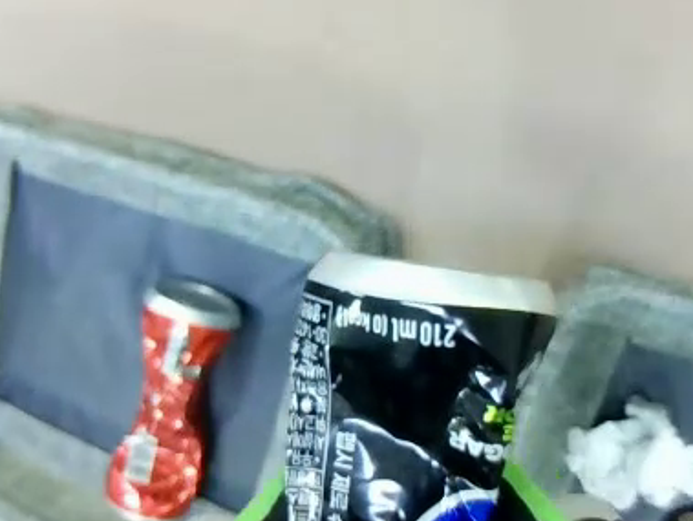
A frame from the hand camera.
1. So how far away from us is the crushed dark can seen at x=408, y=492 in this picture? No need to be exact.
0.11m
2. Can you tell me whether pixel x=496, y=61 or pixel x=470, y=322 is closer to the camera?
pixel x=470, y=322
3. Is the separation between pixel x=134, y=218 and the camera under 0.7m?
yes
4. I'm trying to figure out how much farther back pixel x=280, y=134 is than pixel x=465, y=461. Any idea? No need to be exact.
0.23m
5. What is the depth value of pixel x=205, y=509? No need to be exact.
0.37m
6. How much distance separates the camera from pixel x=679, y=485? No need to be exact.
0.26m
